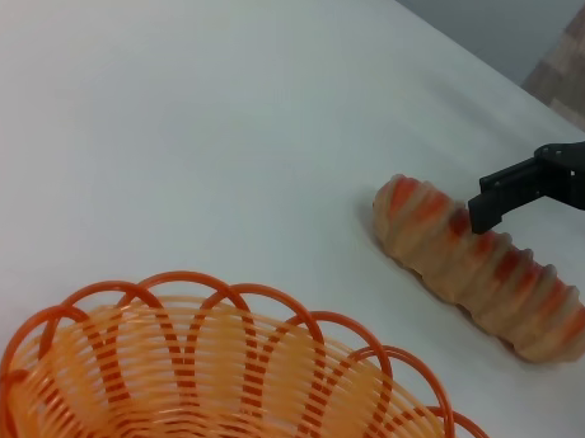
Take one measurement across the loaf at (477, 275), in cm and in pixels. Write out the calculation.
Real span ≈ 4.6 cm
Edges: (457, 305), (507, 235)
Span in the image = √((507 − 457)² + (305 − 235)²) = 86 px
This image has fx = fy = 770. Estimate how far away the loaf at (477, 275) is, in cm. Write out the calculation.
Distance from the camera = focal length × real span ÷ span in the image = 770 × 4.6 ÷ 86 = 41.2 cm
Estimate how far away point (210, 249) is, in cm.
36.5
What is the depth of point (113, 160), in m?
0.380
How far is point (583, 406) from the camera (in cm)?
41.3
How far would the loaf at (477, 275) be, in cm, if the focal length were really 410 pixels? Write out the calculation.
Distance from the camera = focal length × real span ÷ span in the image = 410 × 4.6 ÷ 86 = 21.9 cm
